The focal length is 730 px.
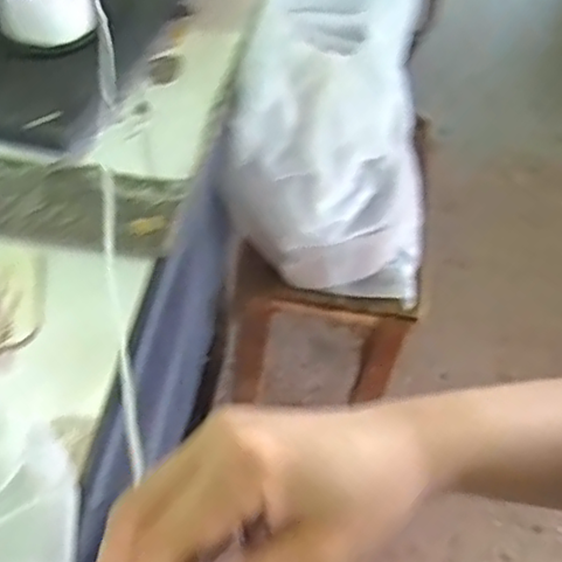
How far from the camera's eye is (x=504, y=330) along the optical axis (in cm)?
157.0

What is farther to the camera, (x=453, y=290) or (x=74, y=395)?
(x=453, y=290)

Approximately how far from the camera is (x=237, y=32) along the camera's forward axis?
26.87 inches

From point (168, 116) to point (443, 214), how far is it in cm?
113.4

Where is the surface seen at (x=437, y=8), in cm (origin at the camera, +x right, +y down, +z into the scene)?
(42.4, -73.9, 201.1)

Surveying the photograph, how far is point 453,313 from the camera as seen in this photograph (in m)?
1.561

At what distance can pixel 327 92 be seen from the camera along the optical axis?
68.8cm

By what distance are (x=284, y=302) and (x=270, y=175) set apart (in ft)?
0.616

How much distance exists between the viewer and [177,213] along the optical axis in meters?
0.545

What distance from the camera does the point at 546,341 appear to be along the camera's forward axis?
5.197ft

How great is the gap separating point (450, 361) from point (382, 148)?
34.04 inches

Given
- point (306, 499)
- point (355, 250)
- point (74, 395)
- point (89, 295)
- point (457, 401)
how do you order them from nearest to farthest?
point (306, 499) < point (457, 401) < point (74, 395) < point (89, 295) < point (355, 250)

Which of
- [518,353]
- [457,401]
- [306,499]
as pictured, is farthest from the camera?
[518,353]

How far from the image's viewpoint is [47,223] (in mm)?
531

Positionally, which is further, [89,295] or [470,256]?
[470,256]

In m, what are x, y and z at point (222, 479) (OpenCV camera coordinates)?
(-0.020, 0.067, 0.241)

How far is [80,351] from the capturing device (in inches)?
19.02

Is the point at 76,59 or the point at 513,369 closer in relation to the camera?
the point at 76,59

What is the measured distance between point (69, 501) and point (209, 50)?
0.425 meters

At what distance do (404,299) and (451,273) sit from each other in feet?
2.609

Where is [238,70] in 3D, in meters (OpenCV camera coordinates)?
(-0.038, -0.188, 0.654)

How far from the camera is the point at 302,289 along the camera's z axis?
82.2 cm

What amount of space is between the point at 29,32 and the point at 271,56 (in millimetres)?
214
